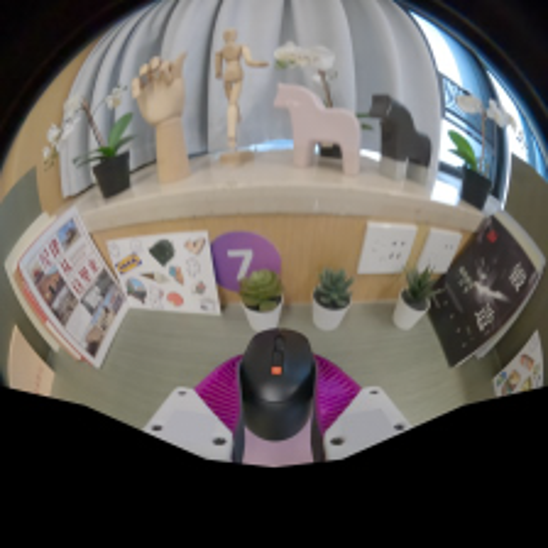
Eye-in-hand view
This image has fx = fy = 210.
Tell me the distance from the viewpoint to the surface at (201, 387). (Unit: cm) Somewhere near 10.0 centimetres.
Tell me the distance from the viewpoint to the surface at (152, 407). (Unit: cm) Somewhere near 22.4 centimetres.
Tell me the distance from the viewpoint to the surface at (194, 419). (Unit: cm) Somewhere near 7.2 centimetres.
